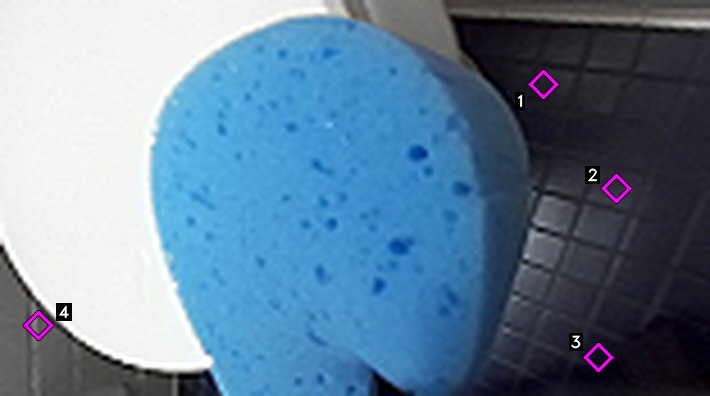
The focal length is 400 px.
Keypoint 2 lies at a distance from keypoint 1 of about 0.160 m.
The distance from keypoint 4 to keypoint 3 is 1.004 m.
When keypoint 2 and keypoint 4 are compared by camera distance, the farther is keypoint 4.
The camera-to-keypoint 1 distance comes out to 0.528 m.
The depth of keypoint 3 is 0.534 m.
